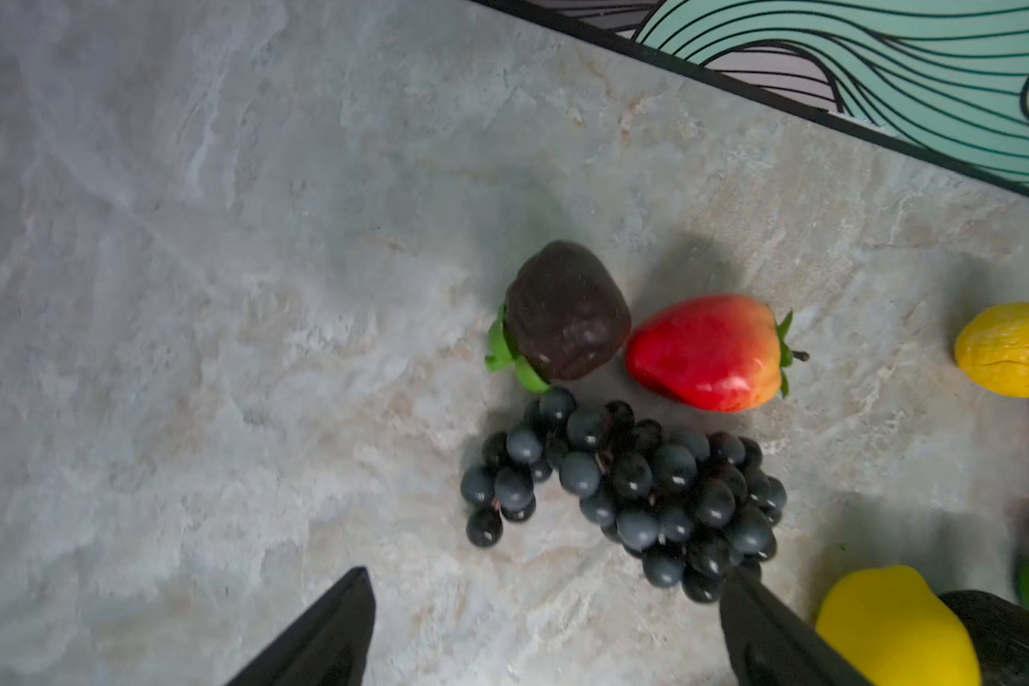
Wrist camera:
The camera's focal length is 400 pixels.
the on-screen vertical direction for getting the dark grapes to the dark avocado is up
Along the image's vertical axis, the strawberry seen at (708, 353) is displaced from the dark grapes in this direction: up.
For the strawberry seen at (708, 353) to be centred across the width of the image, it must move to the left.
